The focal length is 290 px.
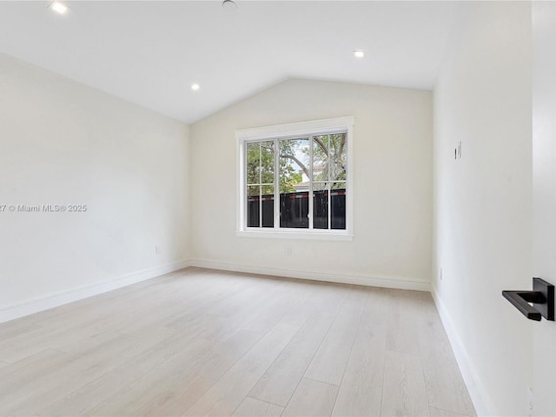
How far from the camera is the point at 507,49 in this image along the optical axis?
47.5 inches

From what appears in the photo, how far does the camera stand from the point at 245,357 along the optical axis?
206 cm

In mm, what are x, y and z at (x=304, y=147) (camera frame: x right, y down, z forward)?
(414, -946, 4475)

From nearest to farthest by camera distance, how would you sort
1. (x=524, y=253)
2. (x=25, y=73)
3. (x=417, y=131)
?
(x=524, y=253)
(x=25, y=73)
(x=417, y=131)

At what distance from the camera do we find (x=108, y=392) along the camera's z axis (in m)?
1.67

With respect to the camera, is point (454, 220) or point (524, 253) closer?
point (524, 253)

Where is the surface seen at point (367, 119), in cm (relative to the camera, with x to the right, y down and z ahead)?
(121, -120, 393)

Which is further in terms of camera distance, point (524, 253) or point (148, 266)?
point (148, 266)

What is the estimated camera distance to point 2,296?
2.66 meters

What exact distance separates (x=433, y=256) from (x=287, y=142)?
8.58 feet

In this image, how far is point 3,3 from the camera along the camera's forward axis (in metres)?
2.16

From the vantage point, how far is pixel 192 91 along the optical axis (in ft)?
13.2

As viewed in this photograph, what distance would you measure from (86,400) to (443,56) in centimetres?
380

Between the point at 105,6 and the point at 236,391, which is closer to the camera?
the point at 236,391

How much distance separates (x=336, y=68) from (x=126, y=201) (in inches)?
128

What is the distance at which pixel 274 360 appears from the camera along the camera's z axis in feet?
6.63

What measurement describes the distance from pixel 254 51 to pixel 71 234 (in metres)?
2.96

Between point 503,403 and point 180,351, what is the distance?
1.92 metres

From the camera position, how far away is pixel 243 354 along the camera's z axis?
2098 mm

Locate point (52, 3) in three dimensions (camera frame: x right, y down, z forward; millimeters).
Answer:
(-1769, -1607, 2239)

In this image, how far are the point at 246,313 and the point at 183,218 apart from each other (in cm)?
259

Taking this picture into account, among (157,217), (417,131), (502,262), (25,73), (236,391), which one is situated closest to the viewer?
(502,262)

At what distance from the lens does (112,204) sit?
3724 mm
